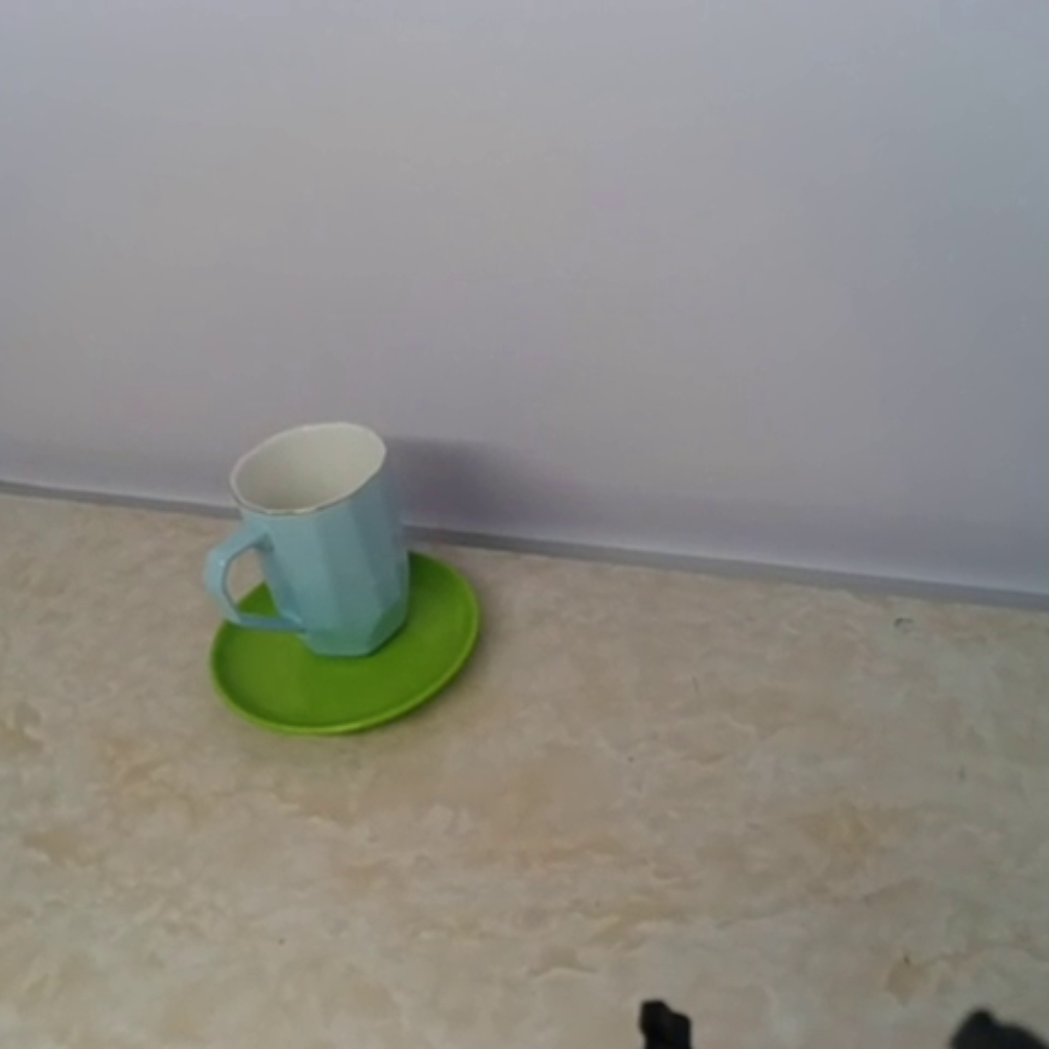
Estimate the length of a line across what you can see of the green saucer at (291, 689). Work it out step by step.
Physical size ≈ 14.3 cm
Edges: (228, 701), (477, 609)
Apparent size = √((477 − 228)² + (701 − 609)²) = 265 px
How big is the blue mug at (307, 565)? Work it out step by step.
Physical size ≈ 11.7 cm
Edges: (307, 427), (307, 643)
Apparent size = 643 − 427 = 216 px
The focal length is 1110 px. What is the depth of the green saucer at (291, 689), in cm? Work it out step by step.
Distance = focal length × physical size / apparent size = 1110 × 14.3 / 265 = 59.9 cm
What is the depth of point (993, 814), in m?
0.46
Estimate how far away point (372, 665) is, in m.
0.60
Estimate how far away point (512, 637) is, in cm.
61.2
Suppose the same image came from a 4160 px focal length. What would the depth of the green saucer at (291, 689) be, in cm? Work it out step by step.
Distance = focal length × physical size / apparent size = 4160 × 14.3 / 265 = 224.5 cm
